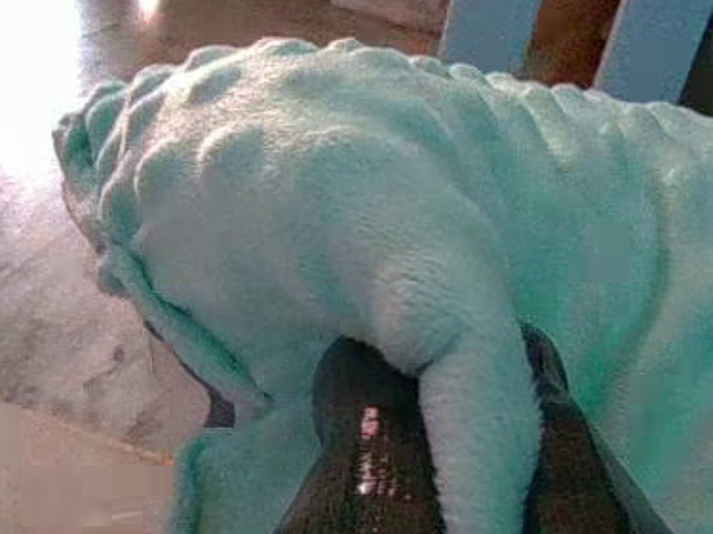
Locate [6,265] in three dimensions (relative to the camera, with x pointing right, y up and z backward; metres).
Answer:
(-0.365, 0.001, -0.816)

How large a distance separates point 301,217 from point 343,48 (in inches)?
2.23

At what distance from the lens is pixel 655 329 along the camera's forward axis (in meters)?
0.124

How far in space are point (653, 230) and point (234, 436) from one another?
81mm

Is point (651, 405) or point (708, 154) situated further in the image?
point (708, 154)

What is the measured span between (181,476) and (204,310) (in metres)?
0.028

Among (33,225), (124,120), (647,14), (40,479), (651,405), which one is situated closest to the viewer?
(651,405)

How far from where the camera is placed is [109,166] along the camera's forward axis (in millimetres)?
151

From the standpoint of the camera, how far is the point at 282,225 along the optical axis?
9.2 cm

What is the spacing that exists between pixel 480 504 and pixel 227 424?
69 mm

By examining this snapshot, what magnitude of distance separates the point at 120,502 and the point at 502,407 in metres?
0.583

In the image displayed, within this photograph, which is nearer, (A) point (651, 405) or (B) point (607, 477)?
(B) point (607, 477)

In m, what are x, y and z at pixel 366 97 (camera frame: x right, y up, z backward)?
(0.001, 0.024, -0.109)

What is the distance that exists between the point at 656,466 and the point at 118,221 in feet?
0.312

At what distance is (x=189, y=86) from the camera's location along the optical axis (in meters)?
0.134

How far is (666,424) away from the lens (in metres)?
0.112

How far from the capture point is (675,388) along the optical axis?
11.6 centimetres

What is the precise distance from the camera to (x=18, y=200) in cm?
91.2

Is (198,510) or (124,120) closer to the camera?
(198,510)

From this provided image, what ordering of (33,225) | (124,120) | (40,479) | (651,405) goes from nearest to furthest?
(651,405) → (124,120) → (40,479) → (33,225)

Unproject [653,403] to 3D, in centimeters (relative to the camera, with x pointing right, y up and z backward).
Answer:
(4.5, -2.1, -11.4)

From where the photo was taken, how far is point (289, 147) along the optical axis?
0.308 feet

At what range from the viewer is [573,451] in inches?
2.64
